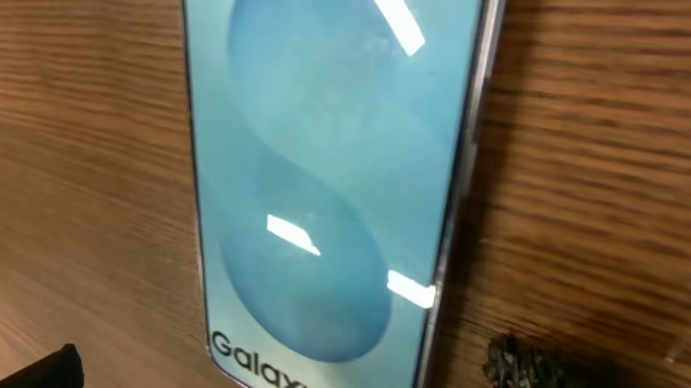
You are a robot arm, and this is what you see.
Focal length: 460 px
**Question:** How far away is the phone @ (343,36) from the hand's fingertips? No need to be exact.
**Answer:** 7 cm

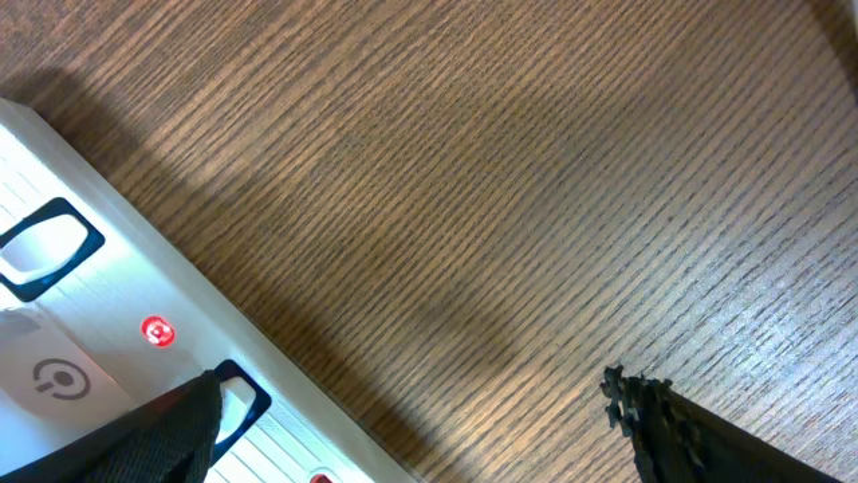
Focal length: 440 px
**Question:** How far away is the red light @ (158,333) from the hand's fingertips? No need to be exact.
**Answer:** 6 cm

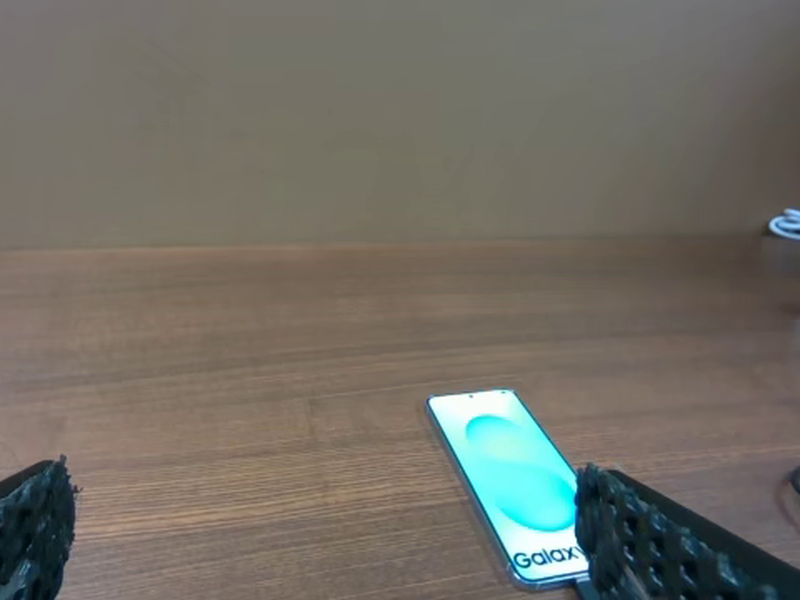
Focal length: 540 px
**Question:** How far away is the phone @ (519,474) from the hand's fingertips? No need to be exact.
**Answer:** 27 cm

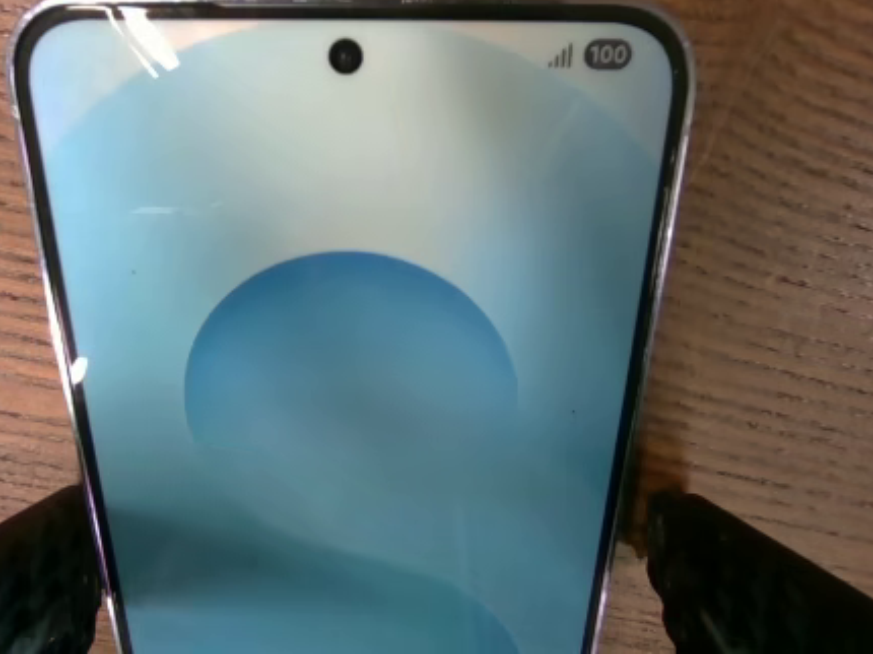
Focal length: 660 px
**Question:** How far away is the phone @ (354,179) from the hand's fingertips? No need to be exact.
**Answer:** 5 cm

